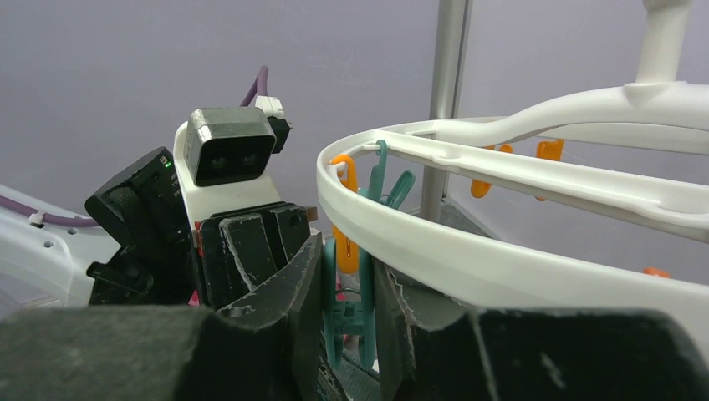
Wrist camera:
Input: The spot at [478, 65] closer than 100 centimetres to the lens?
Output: Yes.
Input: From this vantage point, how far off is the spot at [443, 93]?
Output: 79.3 centimetres.
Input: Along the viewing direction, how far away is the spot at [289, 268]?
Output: 10.4 centimetres.
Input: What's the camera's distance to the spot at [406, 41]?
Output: 71.6 centimetres.
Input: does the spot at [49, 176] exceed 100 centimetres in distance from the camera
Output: No.
